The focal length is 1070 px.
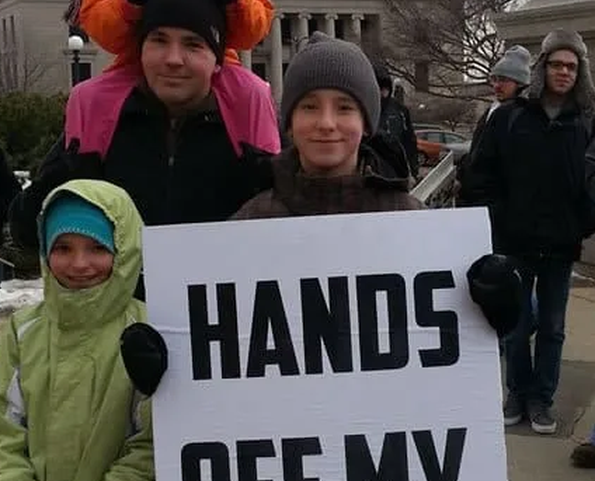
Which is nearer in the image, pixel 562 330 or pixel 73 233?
pixel 73 233

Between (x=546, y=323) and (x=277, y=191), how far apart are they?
334cm

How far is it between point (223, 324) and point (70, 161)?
0.71m

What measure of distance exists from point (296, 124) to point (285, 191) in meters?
0.16

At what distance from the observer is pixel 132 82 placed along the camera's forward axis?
2747 millimetres

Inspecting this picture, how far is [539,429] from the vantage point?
5.48 metres

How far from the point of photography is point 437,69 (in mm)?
46483

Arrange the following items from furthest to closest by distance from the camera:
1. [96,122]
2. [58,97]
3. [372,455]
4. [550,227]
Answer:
1. [58,97]
2. [550,227]
3. [96,122]
4. [372,455]

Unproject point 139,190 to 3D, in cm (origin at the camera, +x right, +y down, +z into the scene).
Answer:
(-39, -12, 267)

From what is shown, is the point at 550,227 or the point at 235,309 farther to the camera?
the point at 550,227

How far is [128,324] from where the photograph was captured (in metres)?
2.47

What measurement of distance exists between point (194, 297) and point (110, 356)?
299mm

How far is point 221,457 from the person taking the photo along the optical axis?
2228 millimetres

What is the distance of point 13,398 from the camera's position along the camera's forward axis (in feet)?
8.06

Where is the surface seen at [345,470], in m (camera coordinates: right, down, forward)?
(0.10, 0.48, 2.22)

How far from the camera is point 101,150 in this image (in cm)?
272

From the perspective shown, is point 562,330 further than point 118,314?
Yes

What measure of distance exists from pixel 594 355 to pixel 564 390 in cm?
89

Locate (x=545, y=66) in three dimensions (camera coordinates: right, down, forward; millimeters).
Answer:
(1243, -874, 5352)

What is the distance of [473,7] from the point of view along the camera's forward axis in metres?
38.7

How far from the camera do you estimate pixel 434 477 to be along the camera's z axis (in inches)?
86.5

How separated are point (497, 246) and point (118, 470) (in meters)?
3.52

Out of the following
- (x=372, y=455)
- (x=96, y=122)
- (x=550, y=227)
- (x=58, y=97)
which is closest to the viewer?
(x=372, y=455)
